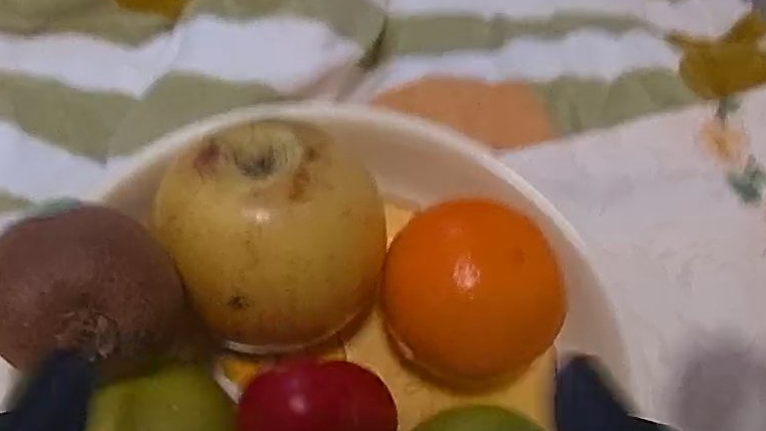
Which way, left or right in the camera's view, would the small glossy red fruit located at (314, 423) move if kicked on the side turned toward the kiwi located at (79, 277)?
right
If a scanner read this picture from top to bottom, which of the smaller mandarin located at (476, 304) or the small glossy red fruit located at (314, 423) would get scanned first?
the smaller mandarin
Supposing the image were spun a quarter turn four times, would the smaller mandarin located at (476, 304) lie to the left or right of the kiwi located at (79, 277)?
right
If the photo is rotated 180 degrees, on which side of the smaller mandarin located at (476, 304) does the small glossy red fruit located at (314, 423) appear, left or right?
right
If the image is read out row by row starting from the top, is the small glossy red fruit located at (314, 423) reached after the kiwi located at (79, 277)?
yes
